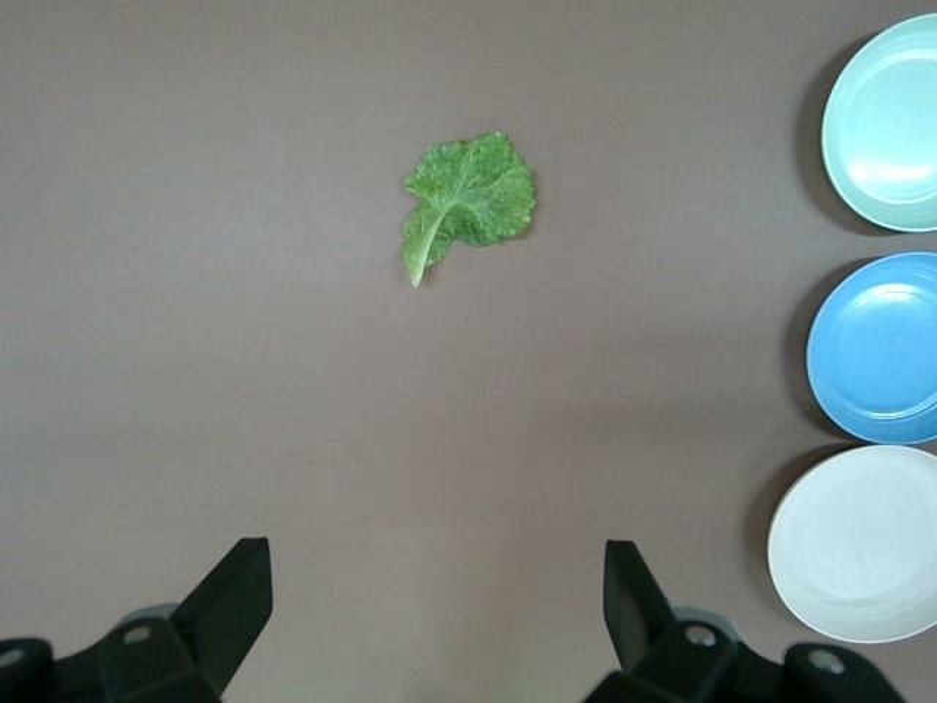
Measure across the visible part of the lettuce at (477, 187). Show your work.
Actual span ≈ 13.5 cm
Endpoints: (405, 225), (523, 164)
Span in pixels = √((523 - 405)² + (225 - 164)²) = 133 px
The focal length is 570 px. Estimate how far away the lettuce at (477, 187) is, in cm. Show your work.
Distance from the camera = focal length × actual span / span in pixels = 570 × 13.5 / 133 = 57.9 cm
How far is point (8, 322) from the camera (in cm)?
62.3
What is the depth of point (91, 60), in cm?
58.1
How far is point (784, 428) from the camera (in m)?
0.611
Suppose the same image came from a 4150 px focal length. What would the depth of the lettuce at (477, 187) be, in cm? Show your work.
Distance from the camera = focal length × actual span / span in pixels = 4150 × 13.5 / 133 = 421.2 cm
